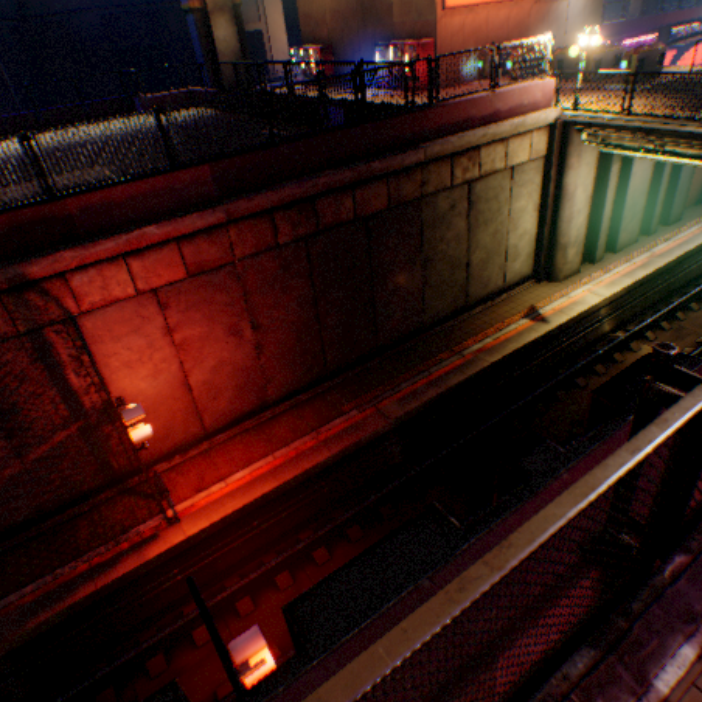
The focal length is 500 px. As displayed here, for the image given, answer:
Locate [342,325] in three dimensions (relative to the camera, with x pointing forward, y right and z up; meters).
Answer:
(15.11, -0.26, 0.79)

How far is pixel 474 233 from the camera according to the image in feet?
55.0

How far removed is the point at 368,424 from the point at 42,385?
26.3ft

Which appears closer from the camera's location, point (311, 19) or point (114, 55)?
point (311, 19)

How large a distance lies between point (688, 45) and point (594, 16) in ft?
51.0

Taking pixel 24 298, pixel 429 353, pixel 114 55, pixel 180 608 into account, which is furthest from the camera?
pixel 114 55

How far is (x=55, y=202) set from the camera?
31.9 feet

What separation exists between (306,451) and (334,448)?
2.49ft

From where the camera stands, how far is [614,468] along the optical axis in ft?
5.13

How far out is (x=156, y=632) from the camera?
35.6ft

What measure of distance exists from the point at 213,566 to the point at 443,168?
41.1 ft

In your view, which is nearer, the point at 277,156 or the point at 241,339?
the point at 277,156

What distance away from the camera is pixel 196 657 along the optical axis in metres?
10.5

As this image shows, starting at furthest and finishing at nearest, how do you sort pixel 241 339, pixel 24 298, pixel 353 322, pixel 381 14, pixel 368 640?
pixel 381 14
pixel 353 322
pixel 241 339
pixel 24 298
pixel 368 640

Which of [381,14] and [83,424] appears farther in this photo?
[381,14]

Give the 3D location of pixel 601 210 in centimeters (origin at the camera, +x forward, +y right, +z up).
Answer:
(1918, 971, 546)

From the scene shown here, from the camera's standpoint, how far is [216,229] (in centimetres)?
1159

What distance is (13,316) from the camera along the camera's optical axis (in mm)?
9954

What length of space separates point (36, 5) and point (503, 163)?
3609 centimetres

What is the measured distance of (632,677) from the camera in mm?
3050

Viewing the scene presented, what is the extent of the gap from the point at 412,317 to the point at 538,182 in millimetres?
6709

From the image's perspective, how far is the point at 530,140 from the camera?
645 inches

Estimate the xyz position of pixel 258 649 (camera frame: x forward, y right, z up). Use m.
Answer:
(6.11, -1.12, -3.64)
